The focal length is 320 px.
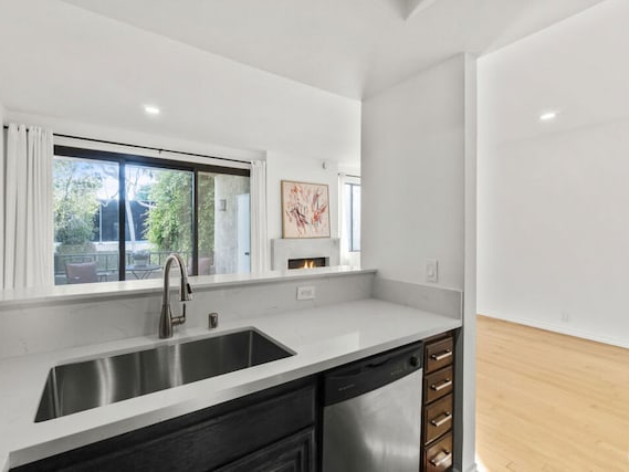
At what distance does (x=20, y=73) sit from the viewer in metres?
2.71

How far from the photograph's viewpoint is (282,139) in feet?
15.3

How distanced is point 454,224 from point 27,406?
5.73ft

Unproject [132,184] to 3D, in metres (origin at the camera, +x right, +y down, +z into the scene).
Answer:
(-2.40, -0.69, 4.41)

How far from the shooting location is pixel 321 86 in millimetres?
2100

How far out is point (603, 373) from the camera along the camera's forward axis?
2.74 m

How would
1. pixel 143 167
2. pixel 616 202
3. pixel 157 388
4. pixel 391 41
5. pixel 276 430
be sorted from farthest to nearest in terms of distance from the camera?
pixel 143 167
pixel 616 202
pixel 391 41
pixel 157 388
pixel 276 430

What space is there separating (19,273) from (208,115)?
2623mm

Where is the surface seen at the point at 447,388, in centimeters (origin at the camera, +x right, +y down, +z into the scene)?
(66, 76, 158)

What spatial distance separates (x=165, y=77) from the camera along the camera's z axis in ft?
9.01

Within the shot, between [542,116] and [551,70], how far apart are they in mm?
1121

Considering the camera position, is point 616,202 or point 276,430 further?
point 616,202

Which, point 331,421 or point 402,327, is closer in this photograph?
point 331,421

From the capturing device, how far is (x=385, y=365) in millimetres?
1277

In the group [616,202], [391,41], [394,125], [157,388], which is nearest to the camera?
[157,388]

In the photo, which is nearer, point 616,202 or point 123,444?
point 123,444

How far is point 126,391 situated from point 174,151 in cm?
396

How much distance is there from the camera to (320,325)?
5.02ft

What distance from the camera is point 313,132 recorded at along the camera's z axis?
427 cm

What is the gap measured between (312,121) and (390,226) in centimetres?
228

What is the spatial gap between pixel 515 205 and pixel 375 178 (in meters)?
3.18

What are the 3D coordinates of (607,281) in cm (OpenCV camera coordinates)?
(329, 51, 348)

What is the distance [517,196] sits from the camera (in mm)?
4269
